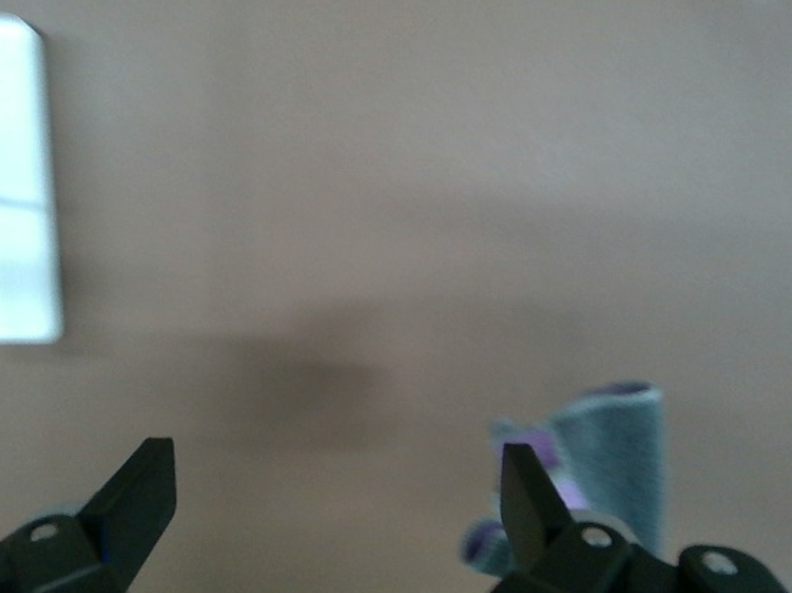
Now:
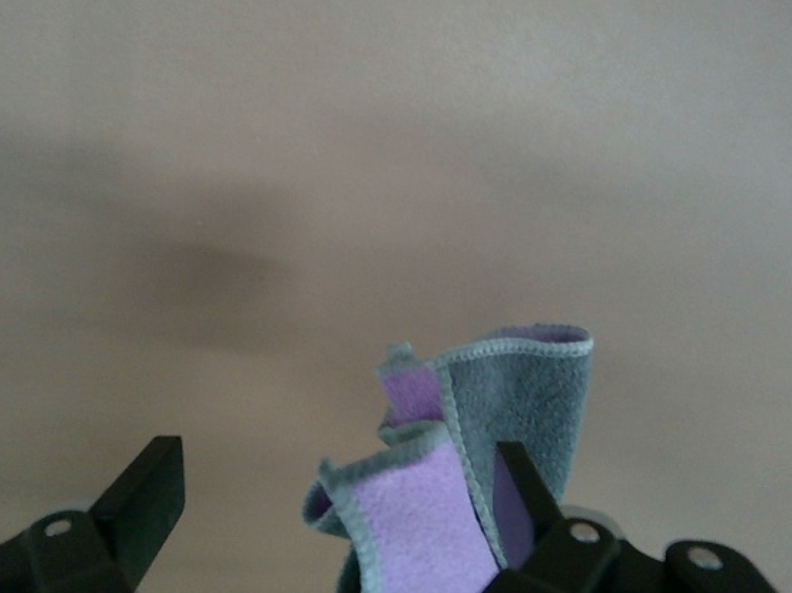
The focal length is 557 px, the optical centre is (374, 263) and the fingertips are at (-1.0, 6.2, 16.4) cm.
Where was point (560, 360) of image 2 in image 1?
[637, 408]
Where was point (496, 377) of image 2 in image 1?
[591, 427]
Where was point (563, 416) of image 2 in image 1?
[648, 450]
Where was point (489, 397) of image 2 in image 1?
[589, 443]
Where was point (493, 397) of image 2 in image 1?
[592, 443]
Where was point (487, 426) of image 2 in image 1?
[592, 465]
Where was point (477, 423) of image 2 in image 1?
[585, 464]
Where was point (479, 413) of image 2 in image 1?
[584, 456]
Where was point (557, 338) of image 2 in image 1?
[629, 390]
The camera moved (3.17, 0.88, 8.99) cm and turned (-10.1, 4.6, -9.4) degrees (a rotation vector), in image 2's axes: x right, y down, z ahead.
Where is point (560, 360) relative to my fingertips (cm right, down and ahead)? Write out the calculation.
Match in image 1: (637, 408)
Lens distortion: small, but there's too little parallax to triangulate reliably
Depth ≈ 19.2 cm
Right of the camera = (x - centre x) × depth / focal length = (560 - 374) × 19.2 / 557 = 6.4 cm
Down from the camera = (y - centre y) × depth / focal length = (360 - 263) × 19.2 / 557 = 3.3 cm
Offset = (right, down, depth) - fingertips = (6.4, 3.3, 19.2) - (-1.0, 6.2, 16.4) = (7.4, -2.9, 2.8) cm
Between the fingers? no
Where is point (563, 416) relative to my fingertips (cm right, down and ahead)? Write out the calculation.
Match in image 1: (648, 450)
Lens distortion: small, but there's too little parallax to triangulate reliably
Depth ≈ 19.7 cm
Right of the camera = (x - centre x) × depth / focal length = (563 - 374) × 19.7 / 557 = 6.7 cm
Down from the camera = (y - centre y) × depth / focal length = (416 - 263) × 19.7 / 557 = 5.4 cm
Offset = (right, down, depth) - fingertips = (6.7, 5.4, 19.7) - (-1.0, 6.2, 16.4) = (7.7, -0.8, 3.3) cm
Between the fingers? no
